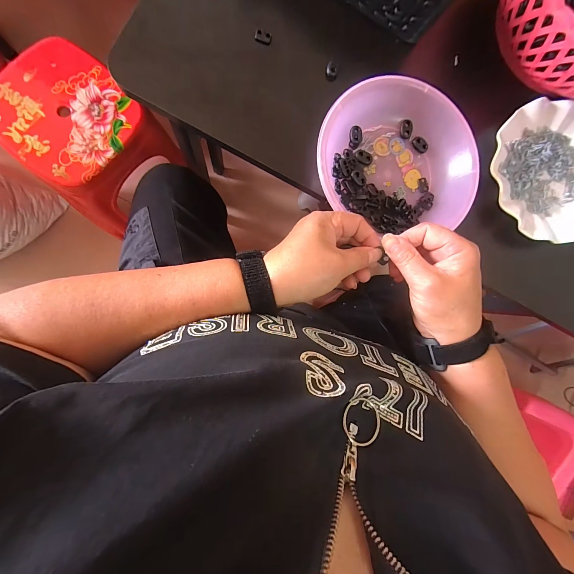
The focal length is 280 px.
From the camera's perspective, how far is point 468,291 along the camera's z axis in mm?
238

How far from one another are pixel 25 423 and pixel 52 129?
0.686m

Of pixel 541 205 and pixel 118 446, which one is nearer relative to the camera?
pixel 118 446

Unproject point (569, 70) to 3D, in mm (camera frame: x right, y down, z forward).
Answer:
(314, -241, 313)

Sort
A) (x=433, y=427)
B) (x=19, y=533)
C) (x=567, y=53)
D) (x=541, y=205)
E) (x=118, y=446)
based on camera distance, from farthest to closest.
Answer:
(x=541, y=205) > (x=567, y=53) > (x=433, y=427) > (x=118, y=446) > (x=19, y=533)

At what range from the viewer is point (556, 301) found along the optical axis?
416mm

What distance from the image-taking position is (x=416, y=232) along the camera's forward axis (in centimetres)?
26.5

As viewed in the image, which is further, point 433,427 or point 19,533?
point 433,427

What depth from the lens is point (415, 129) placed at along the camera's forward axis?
35.0 cm

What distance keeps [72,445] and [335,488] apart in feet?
0.433

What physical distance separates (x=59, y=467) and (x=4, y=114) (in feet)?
2.468

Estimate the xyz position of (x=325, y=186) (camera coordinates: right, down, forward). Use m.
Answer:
(0.042, -0.109, 0.305)

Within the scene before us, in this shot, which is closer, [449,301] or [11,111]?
[449,301]

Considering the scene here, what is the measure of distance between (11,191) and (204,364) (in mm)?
971

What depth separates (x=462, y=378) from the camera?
0.258 meters

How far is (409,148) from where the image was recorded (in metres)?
0.356

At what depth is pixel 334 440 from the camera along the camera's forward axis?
0.171 m

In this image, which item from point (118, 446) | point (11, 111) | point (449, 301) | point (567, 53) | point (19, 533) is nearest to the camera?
point (19, 533)

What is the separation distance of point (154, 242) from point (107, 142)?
0.308 m

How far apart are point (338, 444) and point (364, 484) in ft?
0.083

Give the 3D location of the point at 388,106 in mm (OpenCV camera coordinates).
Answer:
(123, -218, 339)

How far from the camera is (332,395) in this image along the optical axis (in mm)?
172

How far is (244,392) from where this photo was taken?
15.5 cm
